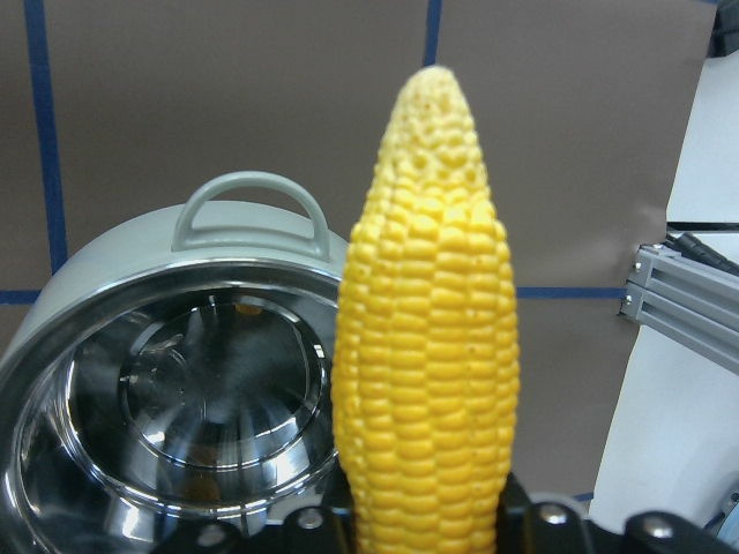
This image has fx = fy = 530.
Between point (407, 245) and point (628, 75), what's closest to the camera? point (407, 245)
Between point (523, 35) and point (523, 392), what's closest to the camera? point (523, 35)
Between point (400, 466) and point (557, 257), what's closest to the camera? point (400, 466)
